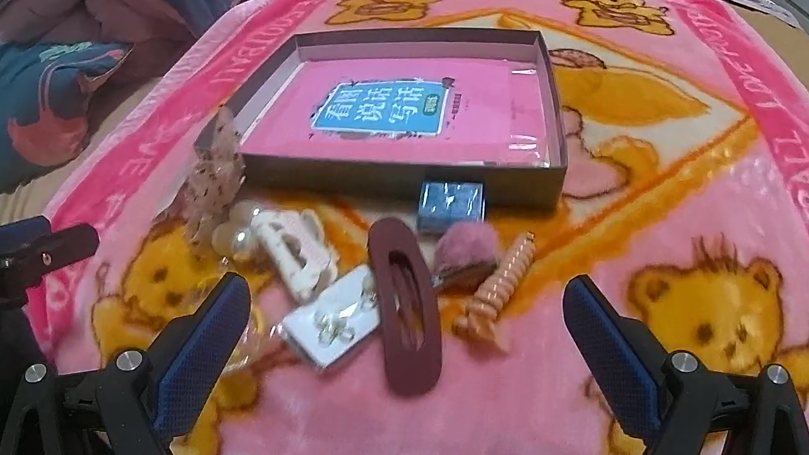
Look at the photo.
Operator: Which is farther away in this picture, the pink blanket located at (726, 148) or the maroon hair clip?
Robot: The pink blanket.
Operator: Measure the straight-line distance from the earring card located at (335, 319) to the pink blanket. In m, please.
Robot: 0.381 metres.
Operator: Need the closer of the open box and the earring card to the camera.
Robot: The earring card.
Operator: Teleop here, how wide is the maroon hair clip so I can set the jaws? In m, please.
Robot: 0.033 metres.
